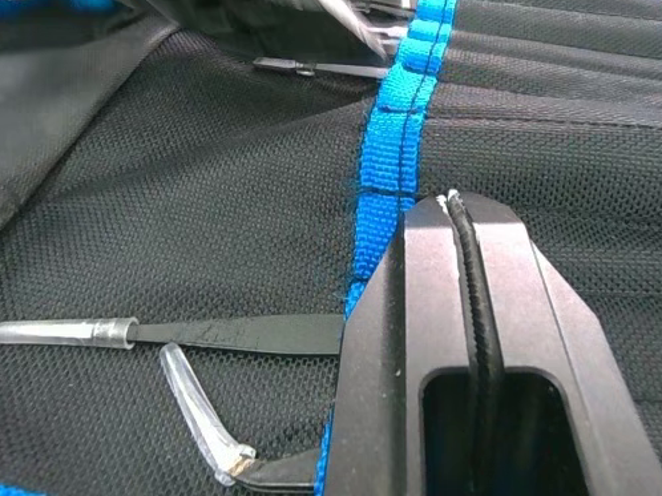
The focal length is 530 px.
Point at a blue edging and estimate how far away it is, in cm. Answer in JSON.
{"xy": [388, 180], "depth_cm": 10.9}
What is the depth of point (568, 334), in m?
0.061
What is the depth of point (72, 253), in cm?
10.8
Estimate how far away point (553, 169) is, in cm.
10.6
